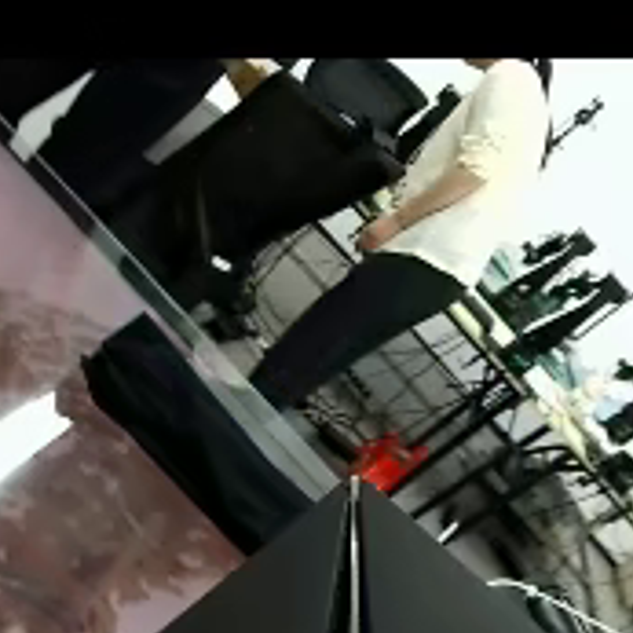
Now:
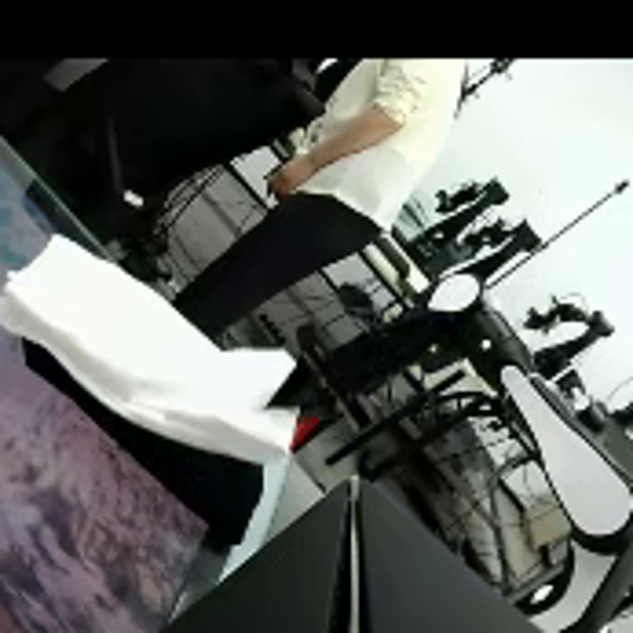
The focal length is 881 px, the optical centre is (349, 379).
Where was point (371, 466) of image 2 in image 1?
[456, 522]
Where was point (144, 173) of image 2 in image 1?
[233, 238]
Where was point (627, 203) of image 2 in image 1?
out of view
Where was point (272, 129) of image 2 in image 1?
[354, 192]
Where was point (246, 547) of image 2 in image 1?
hidden
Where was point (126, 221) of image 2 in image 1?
[215, 284]
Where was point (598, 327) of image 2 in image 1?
out of view
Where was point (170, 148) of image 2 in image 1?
[256, 213]
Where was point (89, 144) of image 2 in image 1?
[180, 212]
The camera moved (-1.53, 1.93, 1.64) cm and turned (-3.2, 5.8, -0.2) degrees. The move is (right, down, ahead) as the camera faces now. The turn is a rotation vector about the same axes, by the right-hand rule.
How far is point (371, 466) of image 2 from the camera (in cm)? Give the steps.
Match in image 1: (456, 522)
Lens distortion: small
With the camera's turn undone = (456, 522) rotated by (3.2, -5.8, 0.2) degrees = (365, 471)
Parallax in x = 365 - 371 = -6 px, too small to triangulate
Depth ≈ 361.8 cm
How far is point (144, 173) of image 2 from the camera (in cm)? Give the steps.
Match in image 1: (233, 238)
Lens distortion: small
With the camera's turn undone = (233, 238) rotated by (3.2, -5.8, 0.2) degrees = (140, 183)
Parallax in y = 183 - 173 = 10 px
Pixels from centre = 183 - 379 = -196 px
Depth = (focal length · move down - pixels from centre · move ahead) / parallax = (881 · 1.93 - (-196) · 1.64) / 10 = (1700.33 - (-321.44)) / 10 = 2021.77 / 10 = 202.2 cm
